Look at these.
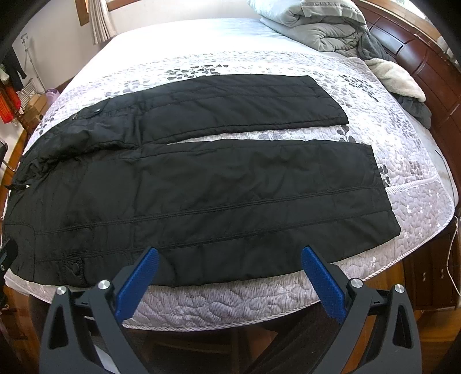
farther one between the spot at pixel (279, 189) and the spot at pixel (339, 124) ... the spot at pixel (339, 124)
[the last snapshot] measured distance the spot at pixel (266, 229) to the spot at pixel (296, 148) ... 135 millimetres
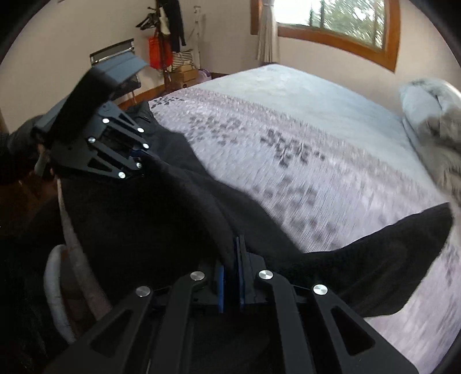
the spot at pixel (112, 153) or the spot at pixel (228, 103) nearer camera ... the spot at pixel (112, 153)
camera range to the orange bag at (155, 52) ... 1440 millimetres
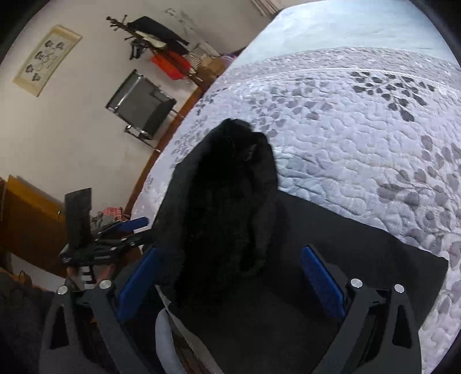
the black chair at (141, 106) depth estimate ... 1315 millimetres
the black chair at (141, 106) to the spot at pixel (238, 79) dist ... 1217 millimetres
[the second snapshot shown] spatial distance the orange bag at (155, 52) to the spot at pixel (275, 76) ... 1579 millimetres
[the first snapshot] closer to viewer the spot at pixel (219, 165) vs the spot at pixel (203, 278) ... the spot at pixel (203, 278)
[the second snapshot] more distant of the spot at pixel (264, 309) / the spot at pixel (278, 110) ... the spot at pixel (278, 110)
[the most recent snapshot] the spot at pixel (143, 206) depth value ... 548 millimetres
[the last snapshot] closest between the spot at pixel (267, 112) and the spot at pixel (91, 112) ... the spot at pixel (267, 112)
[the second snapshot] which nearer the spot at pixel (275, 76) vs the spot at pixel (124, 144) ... the spot at pixel (124, 144)
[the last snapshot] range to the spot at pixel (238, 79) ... 529 millimetres
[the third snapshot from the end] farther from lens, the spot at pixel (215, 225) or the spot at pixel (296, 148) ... the spot at pixel (296, 148)
